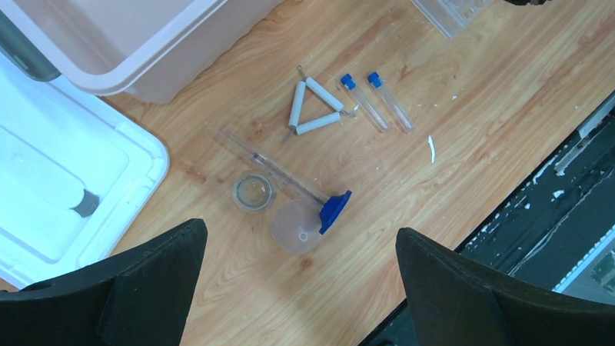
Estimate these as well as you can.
For alignment with the white lid @ <61, 153>, is a left correction of the hand required?
Answer: Yes
How far does the TCP still need to travel forward to reach the level of the white lid @ <61, 153>?
Answer: 18.6 centimeters
